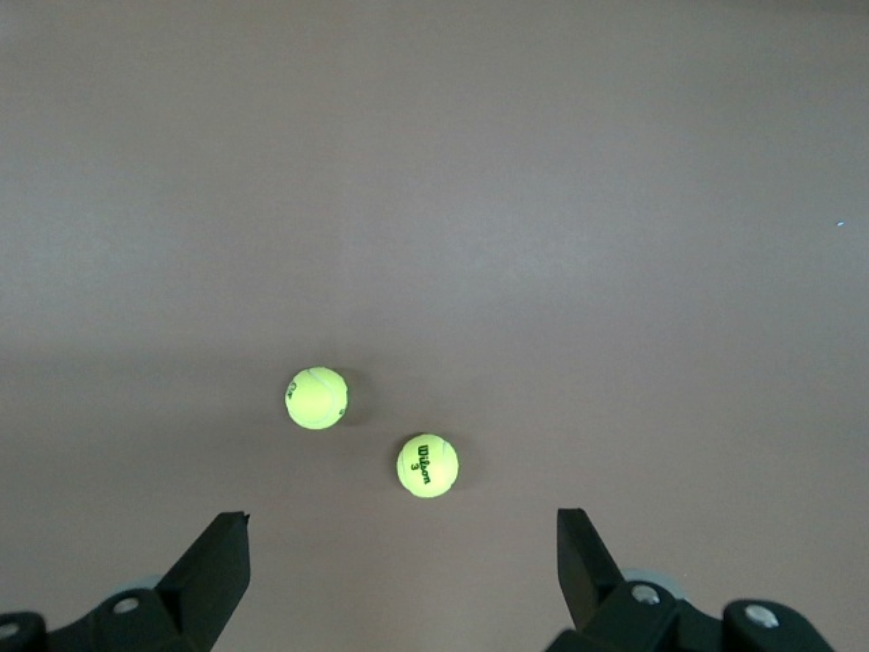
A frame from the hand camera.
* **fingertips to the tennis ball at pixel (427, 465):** 408 mm
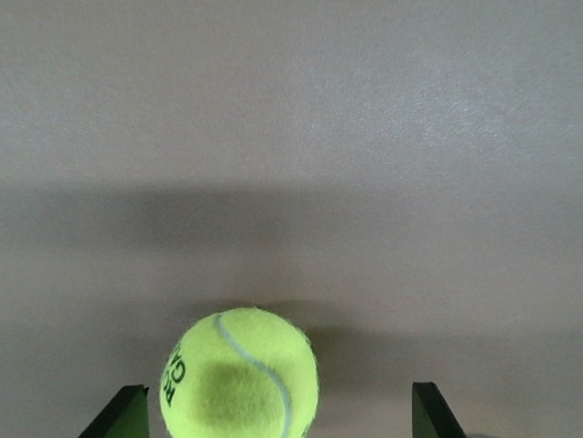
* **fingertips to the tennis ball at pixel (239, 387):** 15 mm
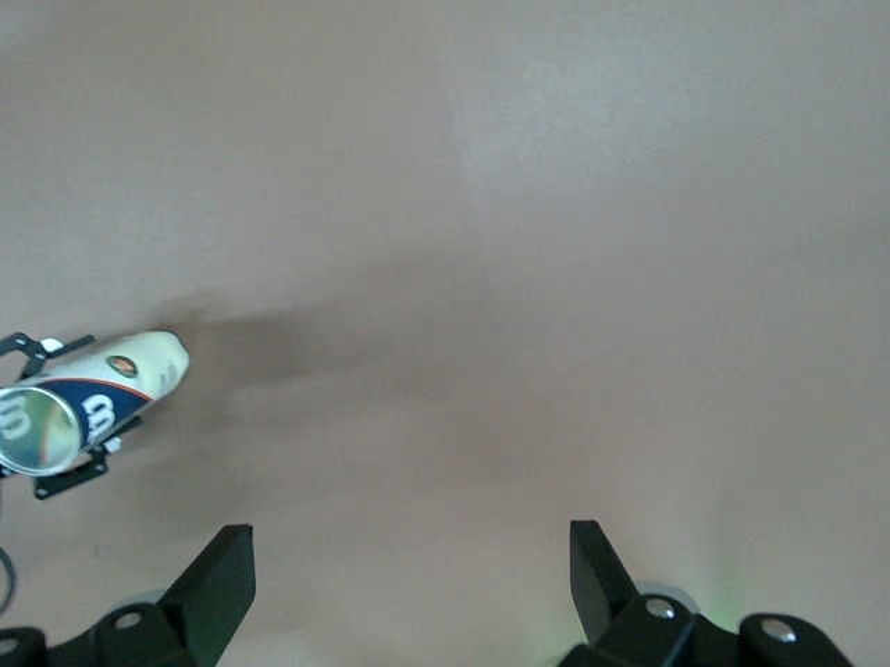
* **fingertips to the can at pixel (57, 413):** 383 mm
